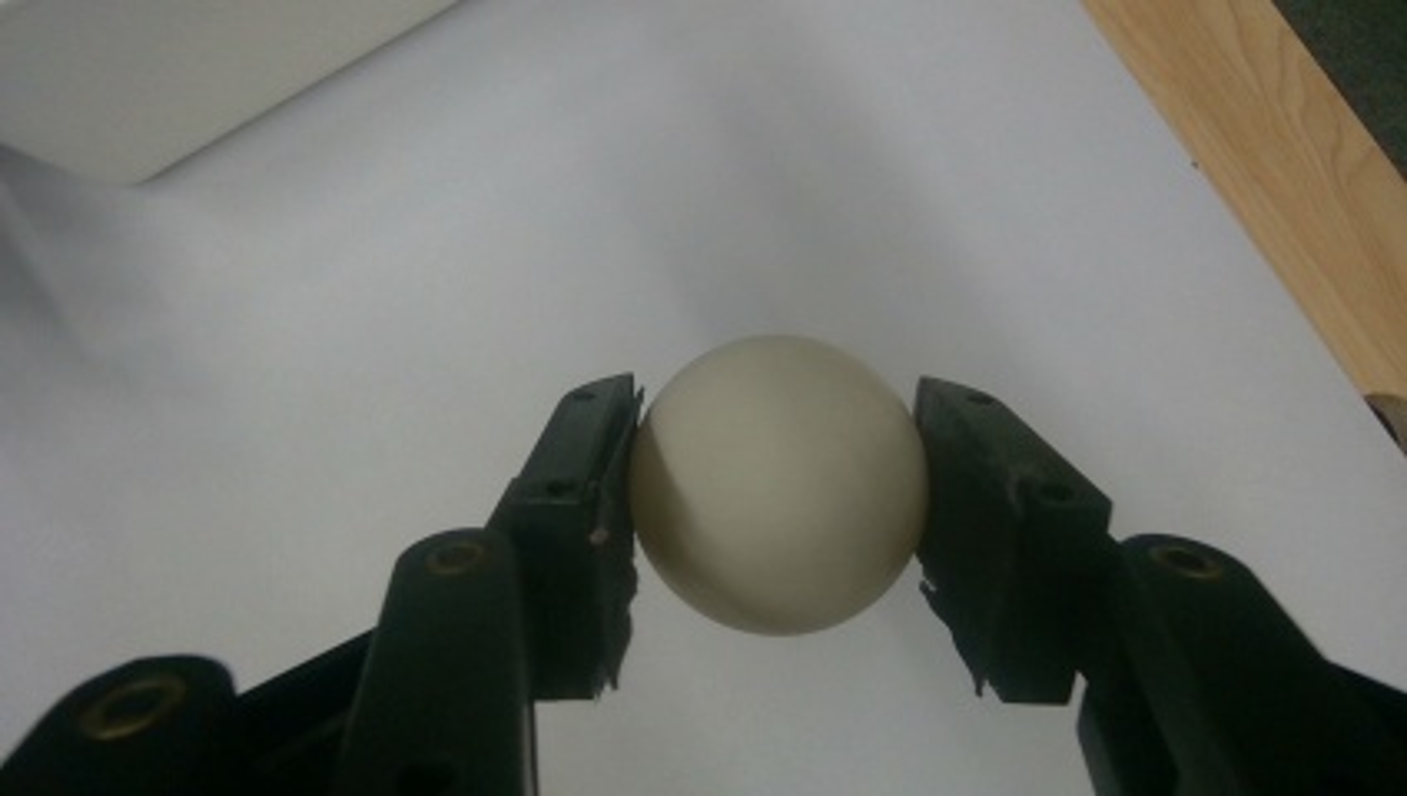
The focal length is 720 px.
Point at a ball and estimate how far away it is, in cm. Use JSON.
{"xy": [778, 472], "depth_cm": 8.9}
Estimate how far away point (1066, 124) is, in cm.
29.5
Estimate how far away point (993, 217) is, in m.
0.290
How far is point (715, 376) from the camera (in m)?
0.098
